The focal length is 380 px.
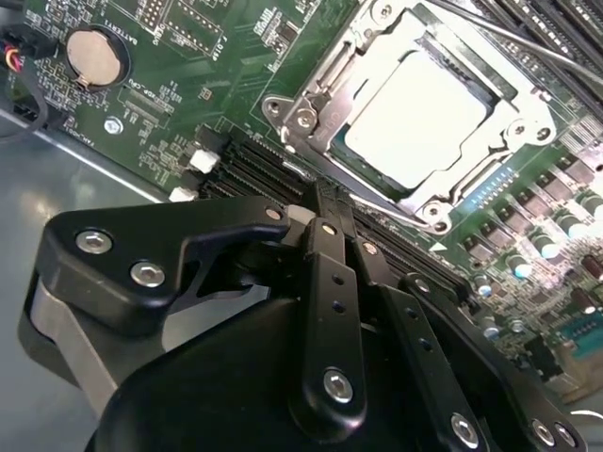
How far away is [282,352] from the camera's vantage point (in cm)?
7.3

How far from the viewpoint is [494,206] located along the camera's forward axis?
0.168 m

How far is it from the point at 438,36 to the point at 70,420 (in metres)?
0.284

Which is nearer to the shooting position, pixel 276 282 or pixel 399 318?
pixel 399 318

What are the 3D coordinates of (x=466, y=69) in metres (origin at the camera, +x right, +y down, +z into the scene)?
(0.061, -0.057, 0.136)

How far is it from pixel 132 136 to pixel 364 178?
4.02 inches

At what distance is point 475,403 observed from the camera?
0.091 metres

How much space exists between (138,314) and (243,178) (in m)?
0.105

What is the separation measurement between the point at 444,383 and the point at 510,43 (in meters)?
0.121

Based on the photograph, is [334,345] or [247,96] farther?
[247,96]

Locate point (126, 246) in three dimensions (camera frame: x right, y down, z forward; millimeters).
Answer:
(-34, 4, 74)

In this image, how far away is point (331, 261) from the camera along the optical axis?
0.099m

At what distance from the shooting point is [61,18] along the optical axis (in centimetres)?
13.8

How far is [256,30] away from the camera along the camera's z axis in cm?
13.6

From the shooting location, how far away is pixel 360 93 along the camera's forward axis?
0.140 metres

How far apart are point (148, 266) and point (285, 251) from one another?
47 mm

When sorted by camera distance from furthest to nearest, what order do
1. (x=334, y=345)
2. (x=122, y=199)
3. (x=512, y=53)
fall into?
(x=122, y=199) > (x=512, y=53) > (x=334, y=345)

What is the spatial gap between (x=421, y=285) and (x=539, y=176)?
8.7 centimetres

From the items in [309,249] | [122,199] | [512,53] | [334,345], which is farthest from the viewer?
[122,199]

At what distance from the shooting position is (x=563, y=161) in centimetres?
15.3

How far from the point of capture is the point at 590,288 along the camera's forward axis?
190 millimetres

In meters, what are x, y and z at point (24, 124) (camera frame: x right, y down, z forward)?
(-0.114, -0.041, 0.153)

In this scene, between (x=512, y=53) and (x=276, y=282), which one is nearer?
(x=276, y=282)
